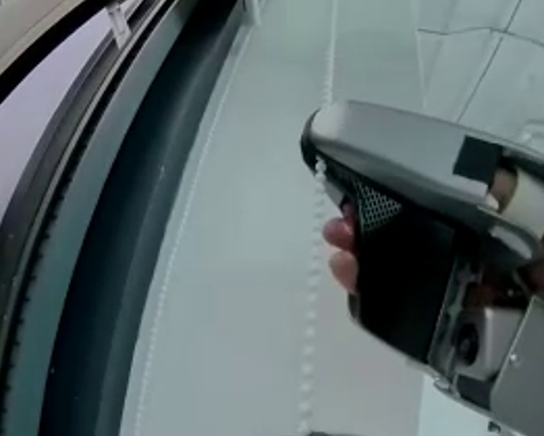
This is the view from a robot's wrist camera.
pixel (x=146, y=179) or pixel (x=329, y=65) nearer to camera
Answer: Pixel (x=146, y=179)
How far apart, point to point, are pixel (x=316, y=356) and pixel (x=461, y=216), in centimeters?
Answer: 15.0 centimeters
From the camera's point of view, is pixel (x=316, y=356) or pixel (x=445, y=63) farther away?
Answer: Pixel (x=445, y=63)
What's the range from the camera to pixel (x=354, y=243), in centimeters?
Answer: 15.1 centimeters
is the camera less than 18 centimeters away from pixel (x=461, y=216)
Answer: Yes
